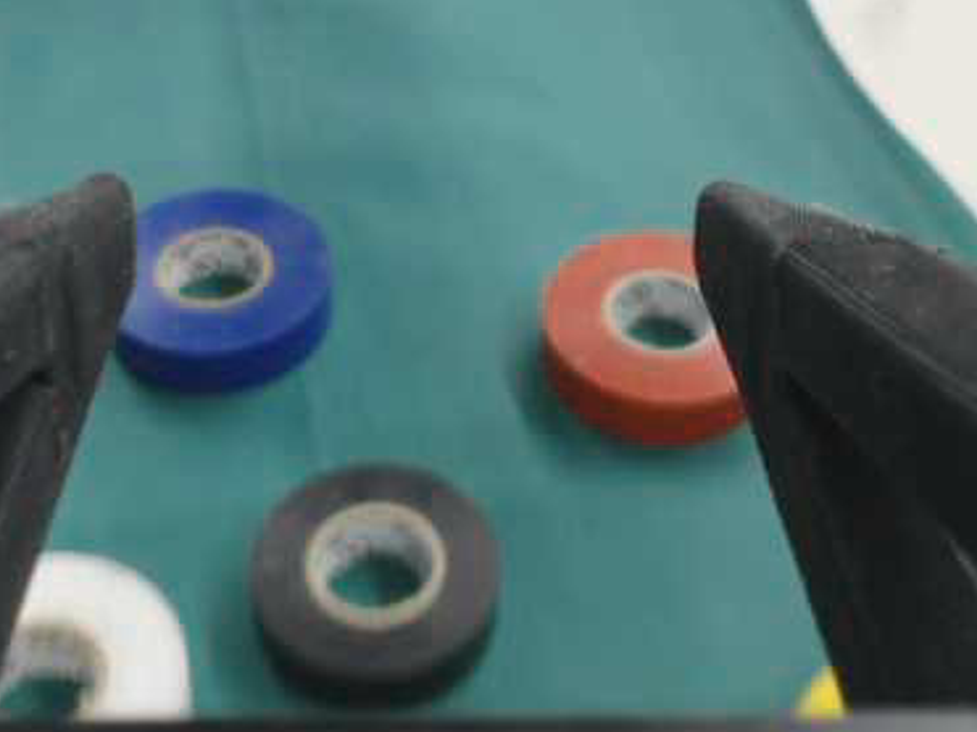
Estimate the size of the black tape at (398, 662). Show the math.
Actual size ≈ 6.5 cm
Opposite edges: (251, 584), (499, 584)
Apparent size = 499 − 251 = 248 px
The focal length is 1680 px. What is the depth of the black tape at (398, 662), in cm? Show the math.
Distance from the camera = focal length × actual size ÷ apparent size = 1680 × 6.5 ÷ 248 = 44.0 cm
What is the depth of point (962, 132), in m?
1.891
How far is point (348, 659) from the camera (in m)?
0.425
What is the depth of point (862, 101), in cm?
63.5
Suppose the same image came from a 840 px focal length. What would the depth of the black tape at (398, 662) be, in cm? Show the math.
Distance from the camera = focal length × actual size ÷ apparent size = 840 × 6.5 ÷ 248 = 22.0 cm
